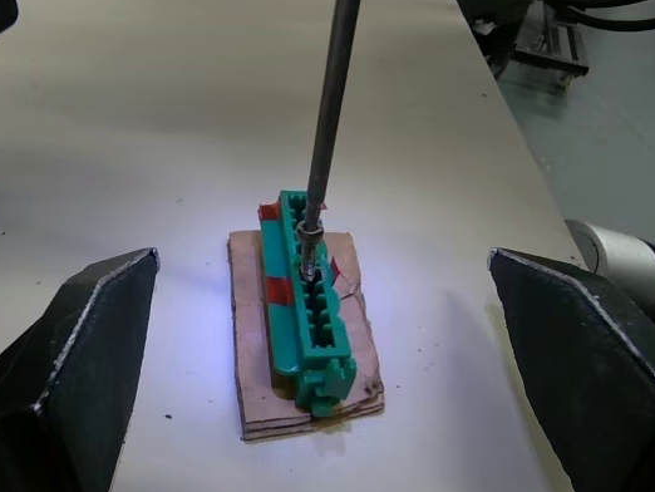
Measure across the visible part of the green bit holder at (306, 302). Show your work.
Physical span ≈ 1.4 cm
Edges: (267, 312), (337, 295)
Span in pixels = √((337 − 267)² + (312 − 295)²) = 72 px
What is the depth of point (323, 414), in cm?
9.0
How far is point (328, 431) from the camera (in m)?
0.090
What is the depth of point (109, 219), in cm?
12.5
